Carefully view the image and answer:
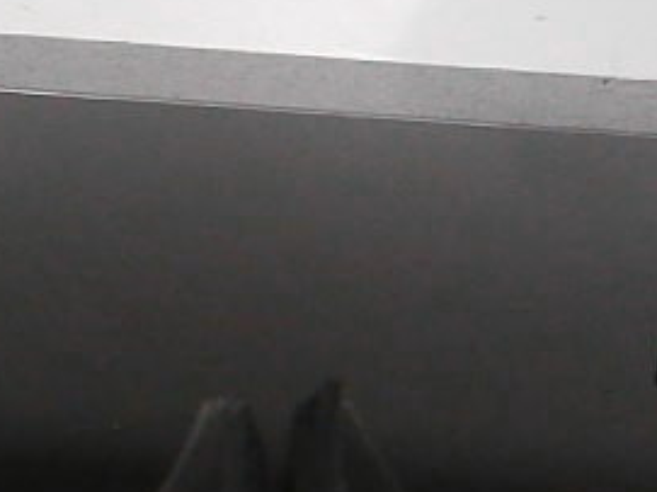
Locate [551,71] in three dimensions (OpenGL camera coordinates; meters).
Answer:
(0.105, 0.082, -0.561)

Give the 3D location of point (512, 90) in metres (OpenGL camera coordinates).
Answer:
(0.082, 0.069, -0.533)

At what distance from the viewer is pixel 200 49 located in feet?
1.82

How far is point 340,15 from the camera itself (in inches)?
21.68

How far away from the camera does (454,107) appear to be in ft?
1.66

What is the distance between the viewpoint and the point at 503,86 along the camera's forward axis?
1.759 feet

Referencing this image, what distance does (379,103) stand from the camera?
505 mm

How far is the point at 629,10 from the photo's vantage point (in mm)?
550

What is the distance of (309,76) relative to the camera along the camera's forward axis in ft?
1.74

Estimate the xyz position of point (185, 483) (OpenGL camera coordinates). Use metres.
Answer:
(-0.011, -0.018, -0.094)

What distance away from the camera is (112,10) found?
54.9 centimetres

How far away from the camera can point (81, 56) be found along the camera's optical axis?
53.1 cm

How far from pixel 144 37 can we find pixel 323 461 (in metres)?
0.48
